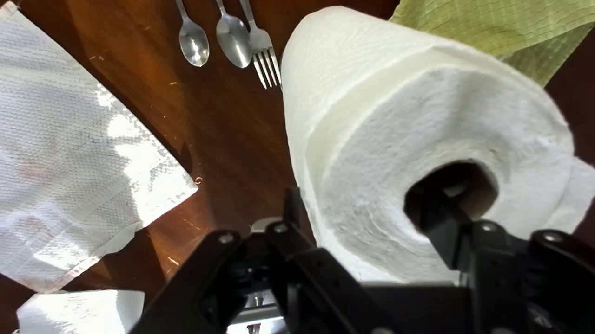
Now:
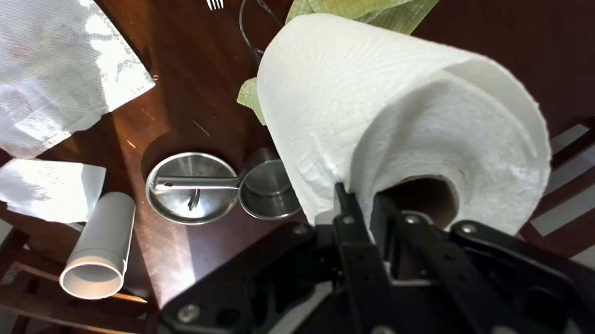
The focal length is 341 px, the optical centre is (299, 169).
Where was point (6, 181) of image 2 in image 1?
[28, 321]
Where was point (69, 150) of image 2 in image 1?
[100, 276]
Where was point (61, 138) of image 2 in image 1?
[88, 265]
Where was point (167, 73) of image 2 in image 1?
[213, 172]
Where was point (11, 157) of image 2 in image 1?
[32, 292]
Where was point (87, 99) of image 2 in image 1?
[116, 216]
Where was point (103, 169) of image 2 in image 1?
[141, 293]
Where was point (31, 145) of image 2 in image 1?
[55, 276]
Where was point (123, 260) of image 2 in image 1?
out of view
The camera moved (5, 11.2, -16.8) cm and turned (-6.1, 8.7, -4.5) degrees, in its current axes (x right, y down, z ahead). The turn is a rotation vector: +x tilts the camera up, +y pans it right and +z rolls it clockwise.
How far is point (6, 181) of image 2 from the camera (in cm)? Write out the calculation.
In image 1: (28, 321)
Lens distortion: small
Corrected for the turn = (28, 321) rotated by (6.1, -8.7, 4.5) degrees = (-66, 273)
Disparity in y = 273 - 181 = 92 px
Pixels from centre = 273 - 169 = 104 px
Depth = (focal length × move down - pixels from centre × move ahead) / disparity = (341 × 11.2 - 104 × (-16.8)) / 92 = (3819.2 - (-1747.2)) / 92 = 5566.4 / 92 = 60.5 cm
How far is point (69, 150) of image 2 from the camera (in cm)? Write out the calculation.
In image 1: (100, 276)
Lens distortion: small
Corrected for the turn = (100, 276) rotated by (6.1, -8.7, 4.5) degrees = (23, 228)
Disparity in y = 228 - 150 = 78 px
Pixels from centre = 228 - 169 = 59 px
Depth = (focal length × move down - pixels from centre × move ahead) / disparity = (341 × 11.2 - 59 × (-16.8)) / 78 = (3819.2 - (-991.2)) / 78 = 4810.4 / 78 = 61.7 cm
